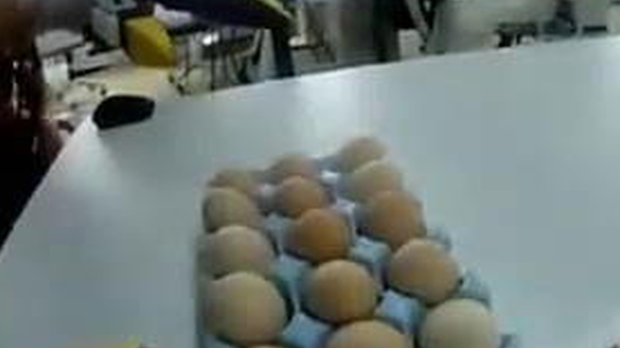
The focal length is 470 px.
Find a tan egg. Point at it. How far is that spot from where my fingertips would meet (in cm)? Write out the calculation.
Where the fingertips would meet: at (419, 326), depth ≈ 12.8 cm
Tan egg: at (340, 292), depth ≈ 22.2 cm
Ahead = object depth - fingertip depth = 22.2 - 12.8 = 9.4 cm
Right of the fingertips ≈ -3.1 cm
Down from the fingertips ≈ 2.3 cm
Distance = √(ahead² + right² + down²) = √(9.4² + (-3.1)² + 2.3²) = 10.2 cm
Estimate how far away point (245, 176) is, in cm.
34.4
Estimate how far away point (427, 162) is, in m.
0.44
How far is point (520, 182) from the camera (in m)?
0.40
